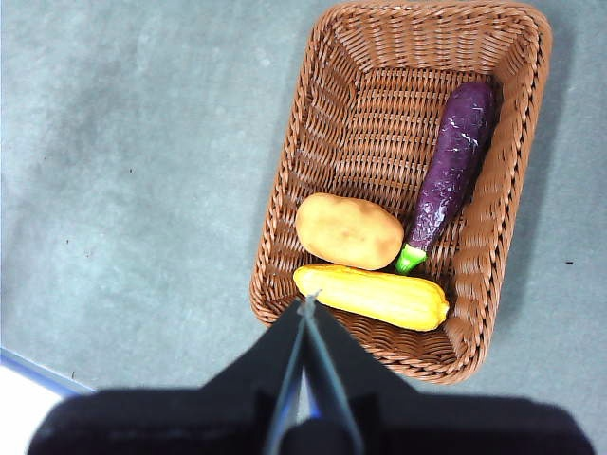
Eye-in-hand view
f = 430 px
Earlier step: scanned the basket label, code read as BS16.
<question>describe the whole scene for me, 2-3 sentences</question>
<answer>A brown wicker basket sits on a grey surface, holding a purple eggplant, a tan potato-like item and a yellow corn cob. The dark gripper comes in from the bottom edge of the view. The surface to the left of the basket is mostly clear.</answer>
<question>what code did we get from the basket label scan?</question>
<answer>The basket label code was BS16.</answer>
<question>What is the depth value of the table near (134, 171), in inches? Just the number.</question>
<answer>19.8</answer>
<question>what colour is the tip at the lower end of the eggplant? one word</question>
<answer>Green</answer>
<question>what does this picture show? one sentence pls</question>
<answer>A top-down view of a woven basket with an eggplant, a potato-like item and a corn cob in it, with a dark gripper at the bottom.</answer>
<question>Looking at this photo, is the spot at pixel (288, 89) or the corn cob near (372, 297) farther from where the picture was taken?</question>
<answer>spot at pixel (288, 89)</answer>
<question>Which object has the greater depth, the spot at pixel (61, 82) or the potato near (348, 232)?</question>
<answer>spot at pixel (61, 82)</answer>
